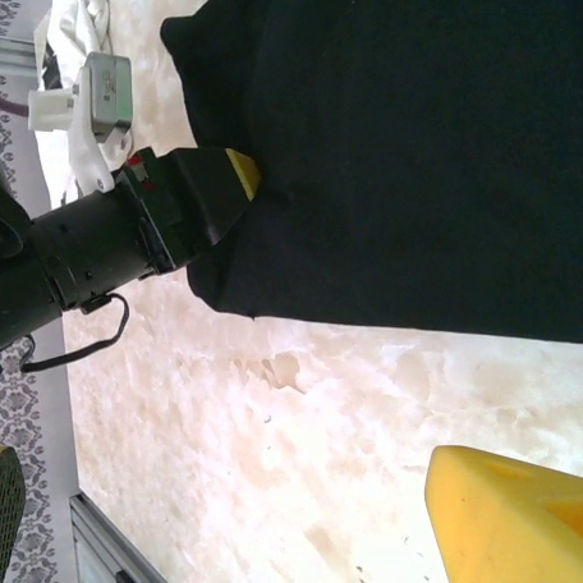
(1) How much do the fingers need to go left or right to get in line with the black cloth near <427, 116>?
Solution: For the black cloth near <427, 116>: 9.5 centimeters to the right.
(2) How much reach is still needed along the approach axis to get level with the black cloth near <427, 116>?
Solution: Roughly 17.1 centimeters.
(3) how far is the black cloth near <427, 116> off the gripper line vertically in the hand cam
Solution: The black cloth near <427, 116> is 4.1 centimeters up.
